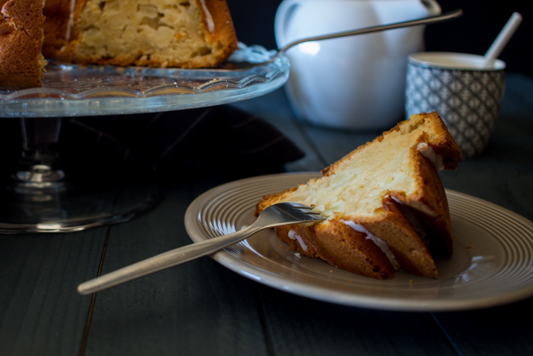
Q: Farther one, the cake stand base at column 64, row 205 or the white spoon in cup at column 501, row 41?
A: the white spoon in cup
Q: Tell me how far into the scene the patterned ceramic cup at column 457, row 94 sits, measured from the camera.
A: 67.4 centimeters
Q: Give the depth of the spot at pixel column 78, row 232 relative to the camera.
A: 50.7 centimeters
Q: Tell me how far into the scene the bundt cake at column 380, row 203 sits, measured from the camera.
A: 42.6 centimeters
Q: Which one's nearer, the white ceramic pot at column 349, row 60 or the silver fork at column 206, row 245?
A: the silver fork
Q: For the spot at pixel column 427, row 123 and the spot at pixel column 87, row 155, whose distance to the camera is larger?
A: the spot at pixel column 87, row 155
Q: Using depth, how far is the bundt cake at column 380, row 203 from the white spoon in cup at column 501, row 41?
A: 33.8 centimeters
